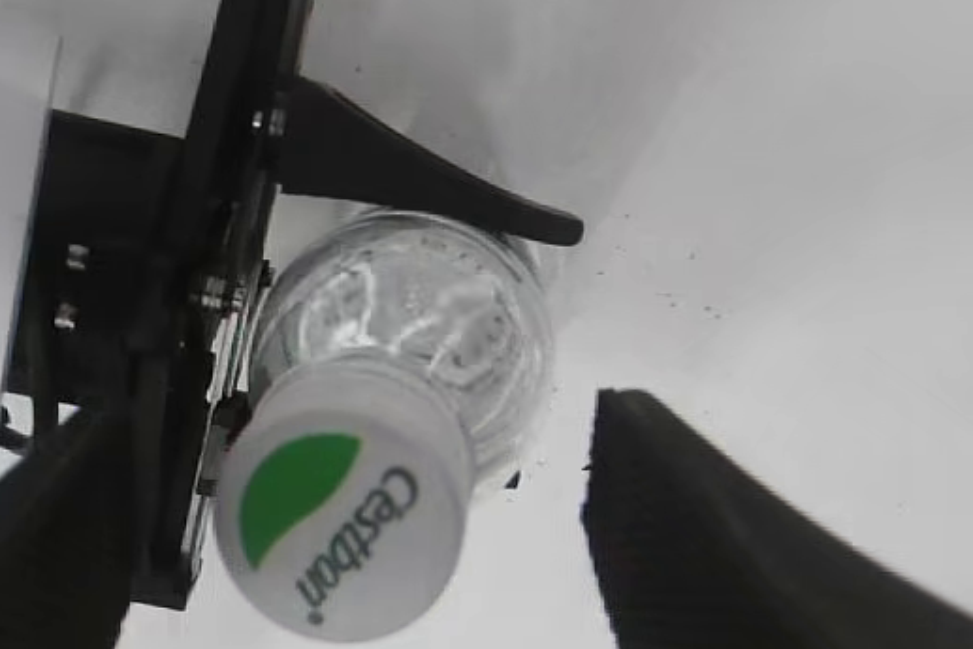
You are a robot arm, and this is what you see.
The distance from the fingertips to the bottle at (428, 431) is 0.6 in.
